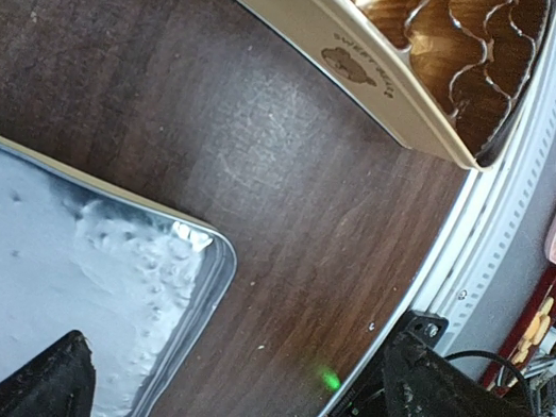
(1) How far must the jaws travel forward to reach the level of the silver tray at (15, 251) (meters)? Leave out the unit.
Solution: 0.050
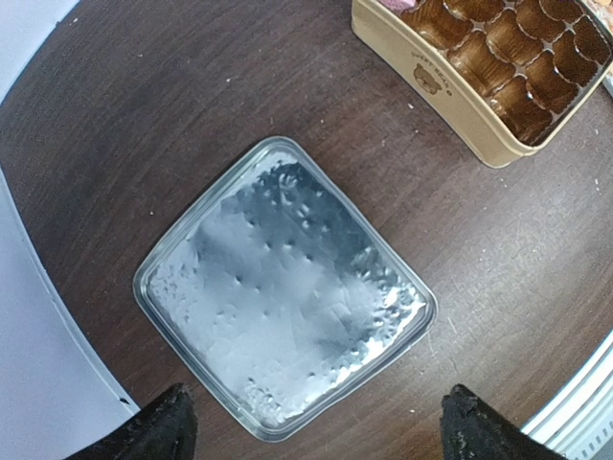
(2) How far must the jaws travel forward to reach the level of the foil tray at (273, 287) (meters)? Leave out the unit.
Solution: 0.141
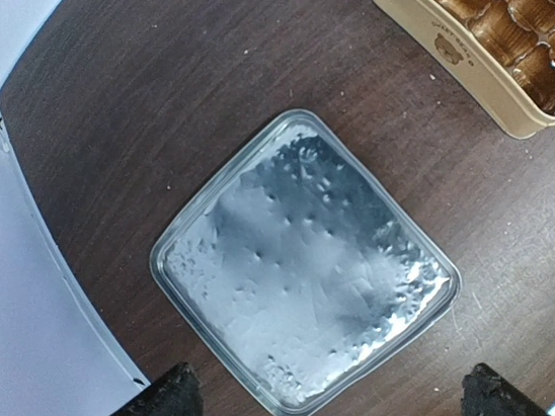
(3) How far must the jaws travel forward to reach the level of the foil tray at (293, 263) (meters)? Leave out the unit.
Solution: 0.149
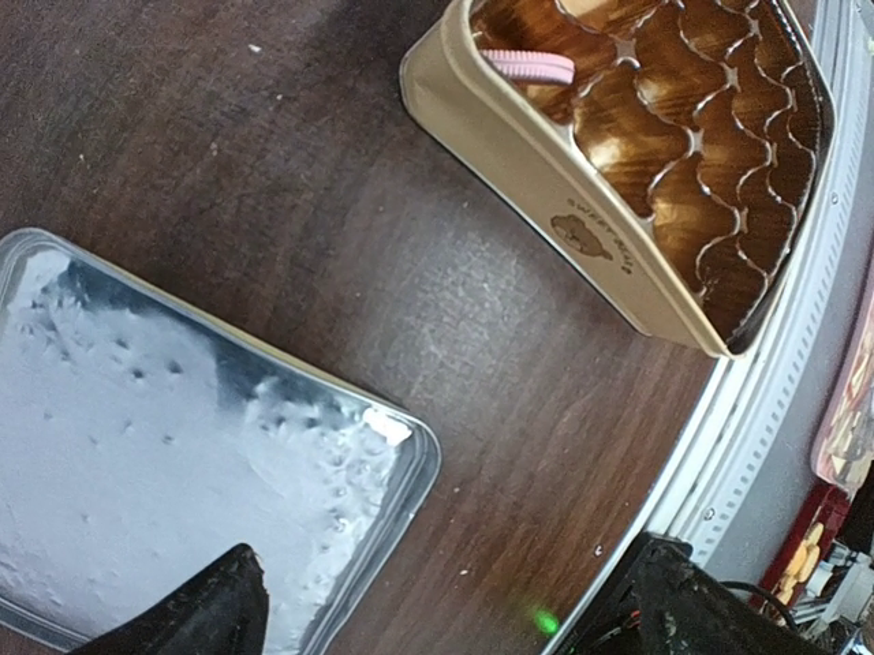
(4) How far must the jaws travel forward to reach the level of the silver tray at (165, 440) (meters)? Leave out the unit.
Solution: 0.053
